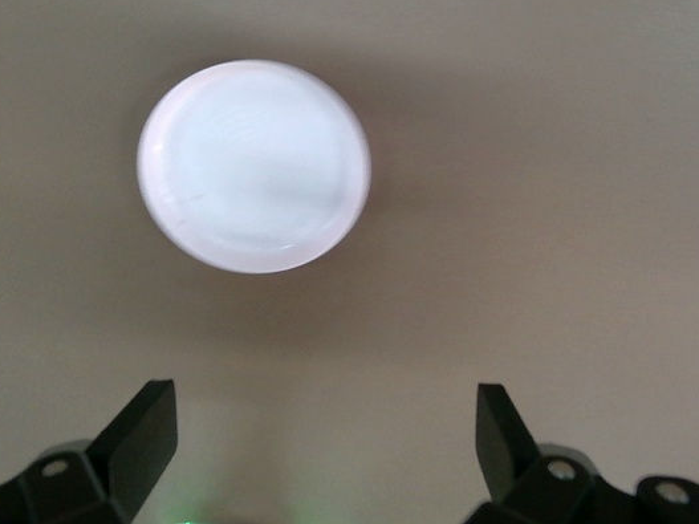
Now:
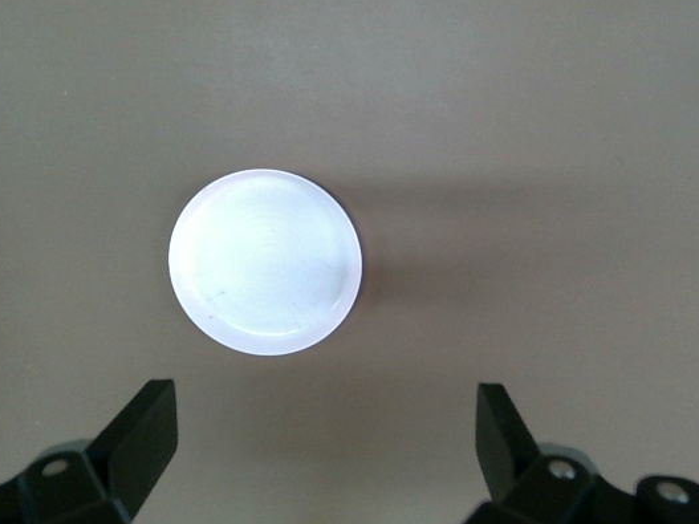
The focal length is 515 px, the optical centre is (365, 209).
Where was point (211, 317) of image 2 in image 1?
[183, 224]
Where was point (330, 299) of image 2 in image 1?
[324, 217]
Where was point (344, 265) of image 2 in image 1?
[343, 181]
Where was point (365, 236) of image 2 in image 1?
[370, 151]
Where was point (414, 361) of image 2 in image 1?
[400, 285]
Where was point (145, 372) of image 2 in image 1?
[99, 276]
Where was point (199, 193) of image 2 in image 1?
[183, 81]
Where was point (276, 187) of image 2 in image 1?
[276, 83]
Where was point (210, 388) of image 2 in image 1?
[175, 297]
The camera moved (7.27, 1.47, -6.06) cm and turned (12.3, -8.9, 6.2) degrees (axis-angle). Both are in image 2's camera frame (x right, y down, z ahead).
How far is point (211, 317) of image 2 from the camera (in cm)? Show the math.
In image 1: (183, 224)
Lens distortion: small
Without the rotation = (183, 224) rotated by (-12.3, 8.9, -6.2) degrees = (273, 350)
Parallax in x = 273 - 211 = 62 px
Pixels from centre = 273 - 365 = -92 px
Depth = (focal length · move right - pixels from centre · move ahead) / parallax = (515 · 7.27 - (-92) · (-6.06)) / 62 = (3744.05 - 557.52) / 62 = 3186.53 / 62 = 51.4 cm
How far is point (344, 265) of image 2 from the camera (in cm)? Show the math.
In image 1: (343, 181)
Lens distortion: small
Without the rotation = (343, 181) rotated by (-12.3, 8.9, -6.2) degrees = (427, 291)
Parallax in x = 427 - 344 = 83 px
Pixels from centre = 427 - 365 = 62 px
Depth = (focal length · move right - pixels from centre · move ahead) / parallax = (515 · 7.27 - 62 · (-6.06)) / 83 = (3744.05 - (-375.72)) / 83 = 4119.77 / 83 = 49.6 cm
